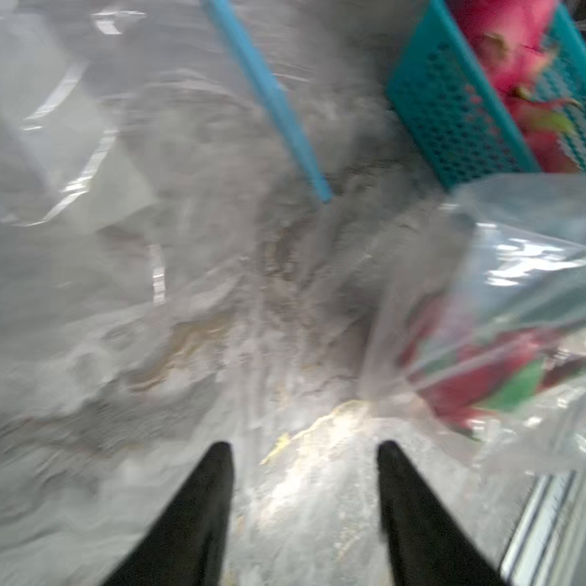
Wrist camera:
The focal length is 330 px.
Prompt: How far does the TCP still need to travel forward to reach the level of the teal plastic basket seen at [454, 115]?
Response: Around 29 cm

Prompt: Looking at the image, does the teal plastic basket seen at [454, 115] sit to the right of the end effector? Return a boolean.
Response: True

